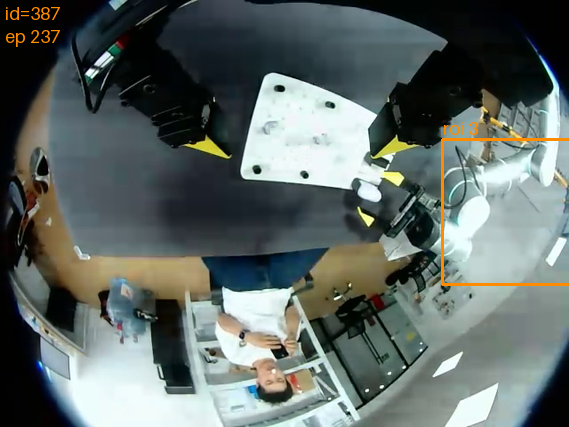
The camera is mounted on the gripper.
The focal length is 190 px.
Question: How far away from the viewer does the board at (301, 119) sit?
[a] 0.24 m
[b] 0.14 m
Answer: [a]

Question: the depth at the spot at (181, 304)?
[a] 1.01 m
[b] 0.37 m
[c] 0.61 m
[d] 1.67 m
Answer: [d]

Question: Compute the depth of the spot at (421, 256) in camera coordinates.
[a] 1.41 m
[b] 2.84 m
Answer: [b]

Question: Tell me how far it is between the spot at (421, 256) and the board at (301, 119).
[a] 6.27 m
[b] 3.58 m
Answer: [b]

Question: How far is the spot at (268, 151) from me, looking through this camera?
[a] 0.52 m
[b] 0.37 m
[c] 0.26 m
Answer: [c]

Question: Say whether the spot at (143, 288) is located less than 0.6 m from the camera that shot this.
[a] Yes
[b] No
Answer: [b]

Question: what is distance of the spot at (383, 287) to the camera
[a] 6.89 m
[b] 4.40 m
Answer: [b]

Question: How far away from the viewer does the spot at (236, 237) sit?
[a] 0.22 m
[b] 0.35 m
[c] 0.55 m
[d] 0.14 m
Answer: [b]

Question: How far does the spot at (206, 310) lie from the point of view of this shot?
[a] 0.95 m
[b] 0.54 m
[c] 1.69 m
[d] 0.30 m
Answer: [c]

